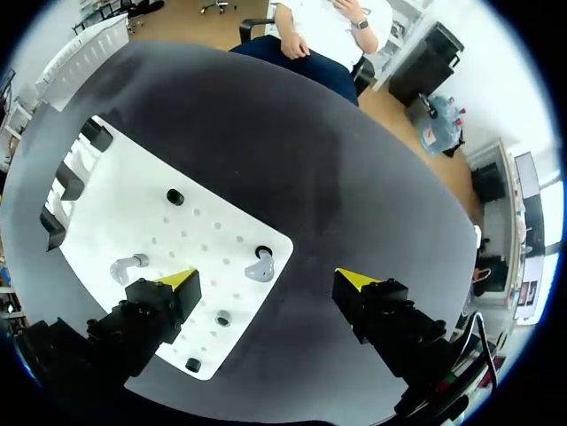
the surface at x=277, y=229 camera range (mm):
151
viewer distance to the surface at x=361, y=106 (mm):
1199
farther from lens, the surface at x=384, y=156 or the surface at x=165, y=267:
surface at x=384, y=156
